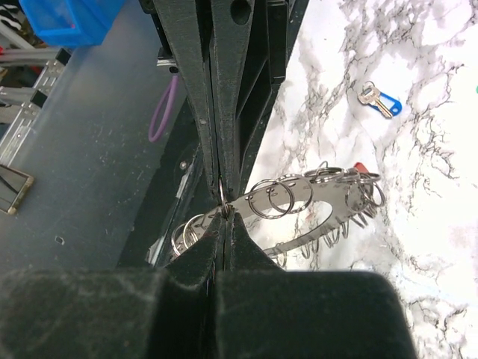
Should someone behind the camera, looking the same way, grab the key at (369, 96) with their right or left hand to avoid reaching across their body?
right
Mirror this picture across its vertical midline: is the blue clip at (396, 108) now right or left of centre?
left
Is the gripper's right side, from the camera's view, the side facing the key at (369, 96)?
yes
